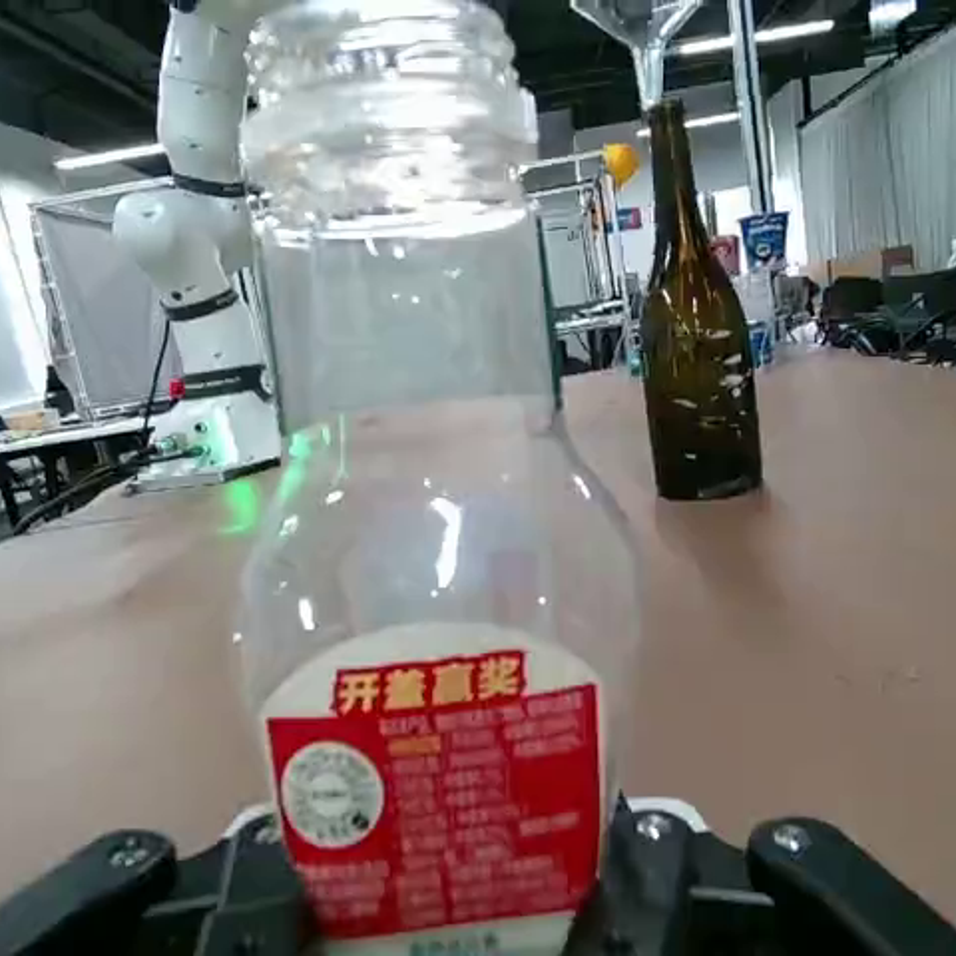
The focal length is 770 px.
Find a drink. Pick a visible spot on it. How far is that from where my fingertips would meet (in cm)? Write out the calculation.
Where the fingertips would meet: pixel (480, 751), depth ≈ 15.6 cm
Drink: pixel (700, 359), depth ≈ 57.4 cm
Forward = object depth - fingertip depth = 57.4 - 15.6 = 41.8 cm
Right of the fingertips ≈ 14.1 cm
Down from the fingertips ≈ -14.5 cm
Total distance = √(forward² + right² + down²) = √(41.8² + 14.1² + (-14.5)²) = 46.4 cm
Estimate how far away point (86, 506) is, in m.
1.05
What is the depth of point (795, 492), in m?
0.58
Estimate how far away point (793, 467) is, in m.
0.65
